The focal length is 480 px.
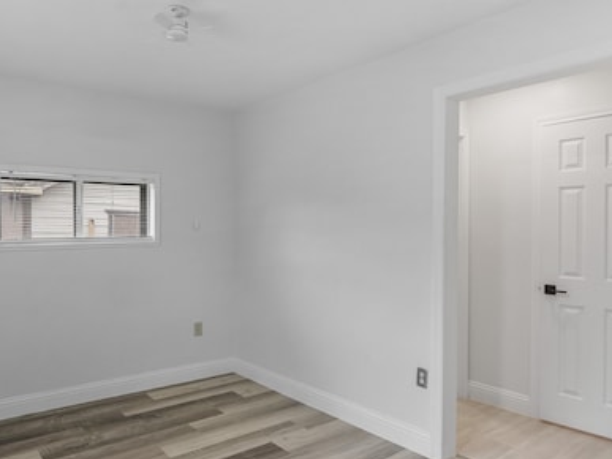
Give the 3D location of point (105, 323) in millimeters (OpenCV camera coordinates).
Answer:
(-1585, 741, 3620)

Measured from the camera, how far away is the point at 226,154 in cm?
440

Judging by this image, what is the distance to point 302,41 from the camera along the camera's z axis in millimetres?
2866

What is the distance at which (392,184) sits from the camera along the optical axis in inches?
123

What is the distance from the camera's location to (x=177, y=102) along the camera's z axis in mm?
3998

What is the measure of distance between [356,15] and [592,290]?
2350 mm

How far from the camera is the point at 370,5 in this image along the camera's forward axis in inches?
95.9

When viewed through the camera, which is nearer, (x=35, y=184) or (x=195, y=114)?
(x=35, y=184)

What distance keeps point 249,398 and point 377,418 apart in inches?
42.2

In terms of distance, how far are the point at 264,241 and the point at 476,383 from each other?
1.99m

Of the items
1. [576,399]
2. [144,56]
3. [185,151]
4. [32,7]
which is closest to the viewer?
[32,7]

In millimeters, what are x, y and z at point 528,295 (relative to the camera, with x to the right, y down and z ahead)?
(1562, 466, 3703)

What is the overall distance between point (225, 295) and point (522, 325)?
238 centimetres

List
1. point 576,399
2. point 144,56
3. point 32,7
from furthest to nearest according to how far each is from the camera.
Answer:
point 576,399, point 144,56, point 32,7

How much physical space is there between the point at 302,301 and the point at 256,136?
58.7 inches

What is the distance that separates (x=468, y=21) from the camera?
2.69 m

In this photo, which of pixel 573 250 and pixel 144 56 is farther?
pixel 573 250

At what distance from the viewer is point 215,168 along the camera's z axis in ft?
14.2

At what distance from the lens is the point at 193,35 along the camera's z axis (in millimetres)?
2679

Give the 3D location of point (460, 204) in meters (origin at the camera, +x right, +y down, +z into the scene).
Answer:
(1.19, -0.19, 3.99)

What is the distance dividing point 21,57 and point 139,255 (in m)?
1.70

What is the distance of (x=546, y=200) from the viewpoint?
3605 millimetres
